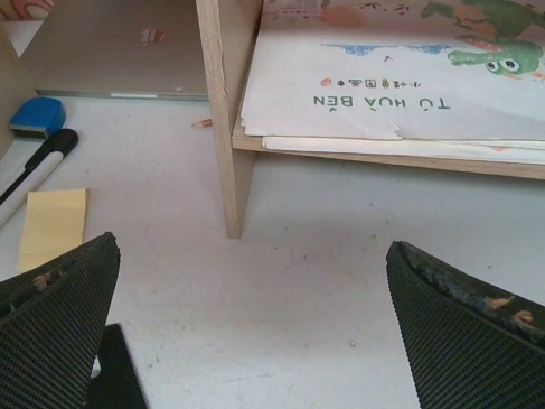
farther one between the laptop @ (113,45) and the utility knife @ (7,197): The laptop.
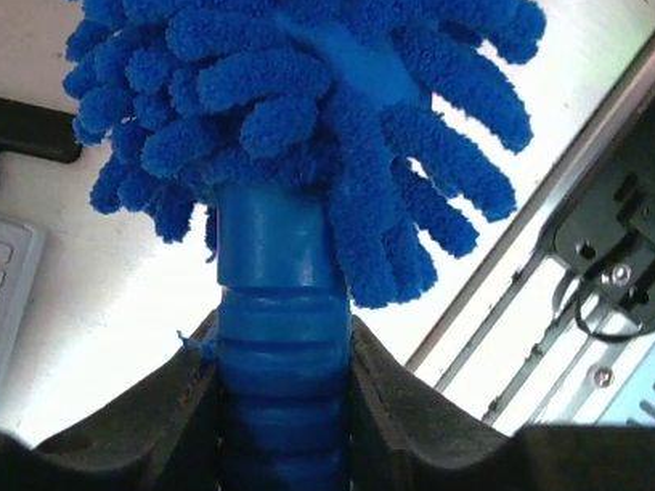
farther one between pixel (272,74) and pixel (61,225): Pixel (61,225).
